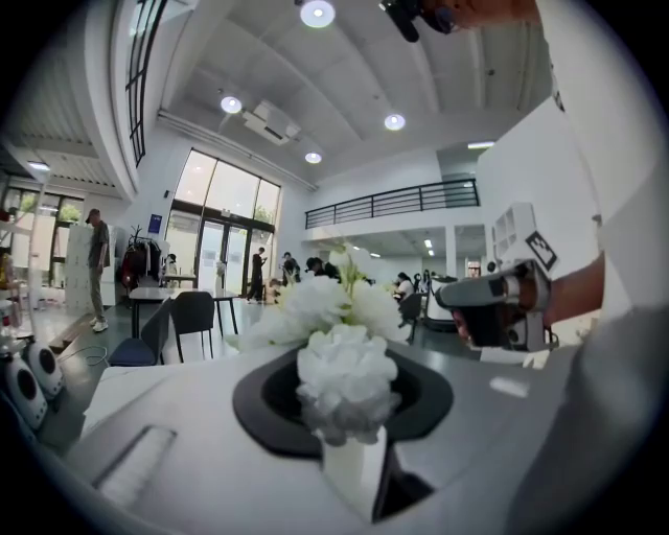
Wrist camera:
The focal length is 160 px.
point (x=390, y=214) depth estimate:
439 cm
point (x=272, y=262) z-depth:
529 cm
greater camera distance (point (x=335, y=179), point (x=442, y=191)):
Point (x=335, y=179)
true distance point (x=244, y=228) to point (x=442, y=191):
607 cm
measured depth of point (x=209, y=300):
127 cm
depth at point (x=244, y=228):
467 cm
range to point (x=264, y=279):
508 cm
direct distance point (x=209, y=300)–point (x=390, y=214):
457 cm
